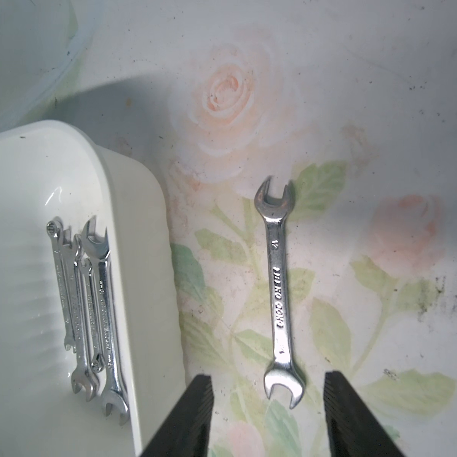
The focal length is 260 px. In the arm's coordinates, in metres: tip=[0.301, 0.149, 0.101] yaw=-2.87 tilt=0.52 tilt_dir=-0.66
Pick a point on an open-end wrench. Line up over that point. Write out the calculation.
Open-end wrench: pixel (56, 230)
Where the gripper would land: (303, 305)
Gap right in the image: about -0.240 m
Gap up in the image: about 0.044 m
Image right, in the arm's axes = (cos(yaw), sin(yaw)) = (cos(-2.87), sin(-2.87)) = (-0.963, -0.268)
Image up, in the arm's axes = (-sin(yaw), cos(yaw)) = (0.268, -0.963)
Move = gap right * image right + gap up * image up = -0.240 * (-0.963, -0.268) + 0.044 * (0.268, -0.963) = (0.243, 0.022) m
Target = tip + move = (0.301, 0.149) + (0.243, 0.022) = (0.544, 0.171) m
Distance to move = sqrt(0.243^2 + 0.022^2) = 0.244 m
Lined up before moving (within 0.02 m)? 0.244 >= 0.02, so no
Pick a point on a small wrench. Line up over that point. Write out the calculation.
Small wrench: pixel (86, 265)
Where the gripper would land: (303, 305)
Gap right in the image: about -0.202 m
Gap up in the image: about 0.015 m
Image right, in the arm's axes = (cos(yaw), sin(yaw)) = (cos(-2.87), sin(-2.87)) = (-0.963, -0.268)
Image up, in the arm's axes = (-sin(yaw), cos(yaw)) = (0.268, -0.963)
Move = gap right * image right + gap up * image up = -0.202 * (-0.963, -0.268) + 0.015 * (0.268, -0.963) = (0.199, 0.040) m
Target = tip + move = (0.301, 0.149) + (0.199, 0.040) = (0.500, 0.189) m
Distance to move = sqrt(0.199^2 + 0.040^2) = 0.203 m
Lined up before moving (within 0.02 m)? 0.203 >= 0.02, so no
